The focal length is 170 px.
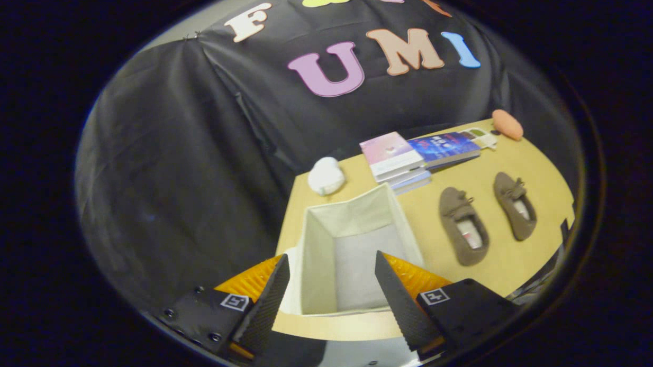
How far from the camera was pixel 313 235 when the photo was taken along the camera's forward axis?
35.1 cm

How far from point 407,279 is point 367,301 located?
0.279m

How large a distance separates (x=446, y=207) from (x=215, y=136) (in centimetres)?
86.4

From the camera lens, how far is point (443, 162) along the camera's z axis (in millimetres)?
465

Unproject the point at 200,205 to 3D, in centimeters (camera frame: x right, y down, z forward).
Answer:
(-43.8, 8.0, 48.1)

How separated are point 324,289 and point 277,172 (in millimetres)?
788

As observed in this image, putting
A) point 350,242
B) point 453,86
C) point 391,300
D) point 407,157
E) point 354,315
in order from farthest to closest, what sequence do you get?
point 453,86 > point 407,157 > point 350,242 > point 354,315 > point 391,300

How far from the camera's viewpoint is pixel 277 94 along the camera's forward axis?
731mm

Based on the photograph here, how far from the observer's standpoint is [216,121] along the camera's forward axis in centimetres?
63.1

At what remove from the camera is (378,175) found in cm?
48.2

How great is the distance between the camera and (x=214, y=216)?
521mm

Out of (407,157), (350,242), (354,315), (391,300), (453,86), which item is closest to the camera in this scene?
(391,300)

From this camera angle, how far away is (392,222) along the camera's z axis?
0.410 metres

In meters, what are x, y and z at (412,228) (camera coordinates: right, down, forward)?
(0.212, 0.127, 0.378)

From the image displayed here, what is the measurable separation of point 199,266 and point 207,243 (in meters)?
0.106

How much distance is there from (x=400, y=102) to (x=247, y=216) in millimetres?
935

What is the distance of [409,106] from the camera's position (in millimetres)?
732

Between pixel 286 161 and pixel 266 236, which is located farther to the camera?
pixel 286 161

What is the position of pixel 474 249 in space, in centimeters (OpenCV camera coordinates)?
(28.2, 14.2, 21.5)

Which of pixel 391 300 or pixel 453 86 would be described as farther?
pixel 453 86

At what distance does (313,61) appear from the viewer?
615 millimetres

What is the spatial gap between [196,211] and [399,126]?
1.002m
